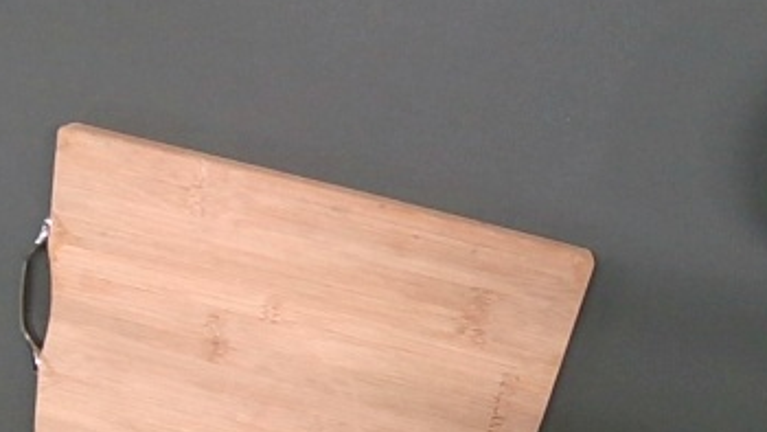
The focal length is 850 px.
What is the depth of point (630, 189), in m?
0.493
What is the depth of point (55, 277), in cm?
55.2
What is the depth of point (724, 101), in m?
0.469
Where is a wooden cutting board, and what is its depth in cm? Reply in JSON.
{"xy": [285, 349], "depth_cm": 54.5}
